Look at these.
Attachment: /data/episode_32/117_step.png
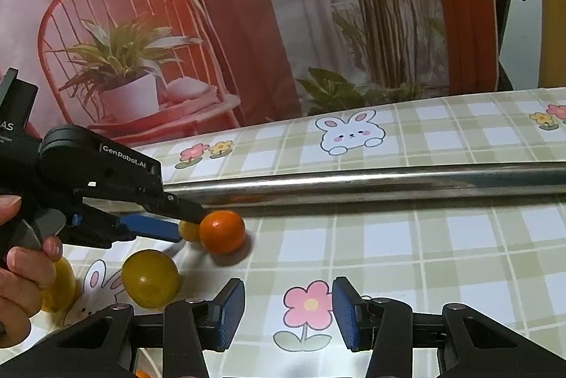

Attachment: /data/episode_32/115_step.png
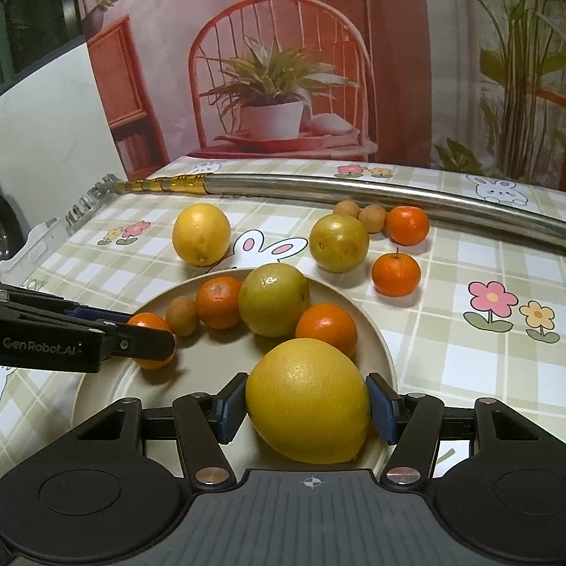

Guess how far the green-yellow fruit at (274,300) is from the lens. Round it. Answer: 20 cm.
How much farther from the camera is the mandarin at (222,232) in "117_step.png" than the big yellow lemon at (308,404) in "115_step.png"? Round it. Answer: 17 cm.
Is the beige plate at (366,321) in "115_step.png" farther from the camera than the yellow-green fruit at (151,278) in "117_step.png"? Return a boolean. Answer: False
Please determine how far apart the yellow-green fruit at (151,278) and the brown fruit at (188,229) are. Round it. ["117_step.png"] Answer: 6 cm.
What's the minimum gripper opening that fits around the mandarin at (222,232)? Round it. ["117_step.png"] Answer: 4 cm.
